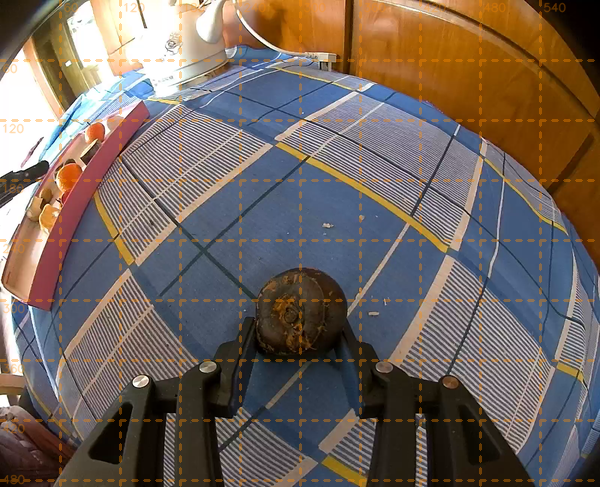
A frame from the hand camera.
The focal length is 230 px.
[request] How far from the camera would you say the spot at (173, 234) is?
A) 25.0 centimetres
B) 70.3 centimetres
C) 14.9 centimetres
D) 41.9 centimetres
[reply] C
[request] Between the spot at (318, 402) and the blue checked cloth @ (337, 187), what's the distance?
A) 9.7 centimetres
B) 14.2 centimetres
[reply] B
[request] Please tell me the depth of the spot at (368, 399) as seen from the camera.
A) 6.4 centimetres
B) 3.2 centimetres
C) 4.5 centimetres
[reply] A
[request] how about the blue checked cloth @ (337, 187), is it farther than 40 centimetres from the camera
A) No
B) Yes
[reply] A
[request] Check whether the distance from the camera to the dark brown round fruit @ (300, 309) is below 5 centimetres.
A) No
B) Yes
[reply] A
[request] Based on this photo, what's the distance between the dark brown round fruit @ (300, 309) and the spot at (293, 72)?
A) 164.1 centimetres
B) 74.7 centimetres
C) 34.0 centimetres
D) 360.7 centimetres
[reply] C
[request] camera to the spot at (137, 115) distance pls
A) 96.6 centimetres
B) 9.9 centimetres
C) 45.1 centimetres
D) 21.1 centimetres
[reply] D
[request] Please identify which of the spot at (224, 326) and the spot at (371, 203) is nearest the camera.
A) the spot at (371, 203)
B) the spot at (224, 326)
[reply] B
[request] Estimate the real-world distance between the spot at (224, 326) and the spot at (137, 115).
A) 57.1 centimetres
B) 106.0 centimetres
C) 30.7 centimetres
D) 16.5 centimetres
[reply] C
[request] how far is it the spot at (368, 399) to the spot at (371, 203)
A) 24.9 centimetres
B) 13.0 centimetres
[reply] B
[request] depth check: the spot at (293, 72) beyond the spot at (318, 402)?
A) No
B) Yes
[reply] B
